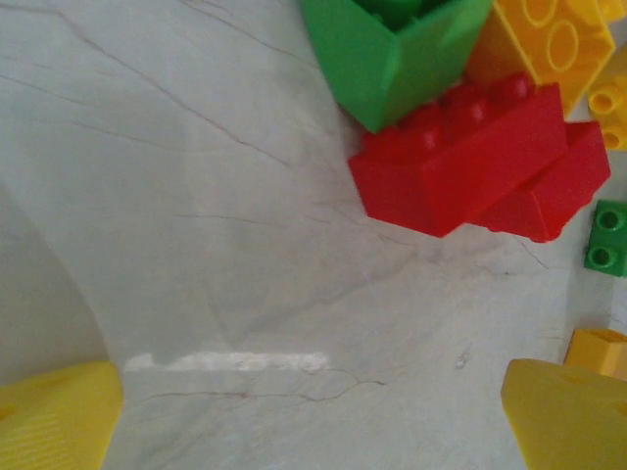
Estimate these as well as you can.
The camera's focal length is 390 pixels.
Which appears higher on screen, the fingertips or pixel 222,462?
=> the fingertips
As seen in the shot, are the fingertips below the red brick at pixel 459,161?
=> yes
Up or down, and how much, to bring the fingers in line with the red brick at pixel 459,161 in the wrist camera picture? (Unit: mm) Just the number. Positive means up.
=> +49
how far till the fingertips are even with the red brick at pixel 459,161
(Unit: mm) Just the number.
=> 18
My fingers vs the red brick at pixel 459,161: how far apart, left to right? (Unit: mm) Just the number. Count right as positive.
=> +34
